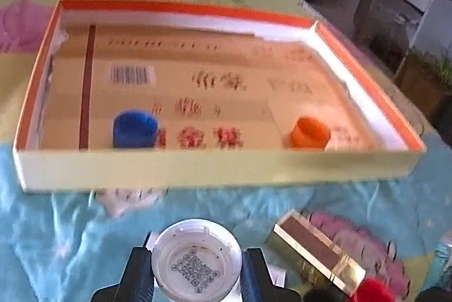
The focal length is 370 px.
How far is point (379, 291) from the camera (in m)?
0.186
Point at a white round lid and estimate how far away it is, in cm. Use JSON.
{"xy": [194, 259], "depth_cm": 12.4}
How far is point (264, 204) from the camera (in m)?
0.230
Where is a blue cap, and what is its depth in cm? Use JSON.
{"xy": [135, 128], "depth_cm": 24.3}
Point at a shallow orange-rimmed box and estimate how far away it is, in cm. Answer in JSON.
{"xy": [66, 84], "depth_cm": 26.7}
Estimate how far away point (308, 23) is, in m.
0.405
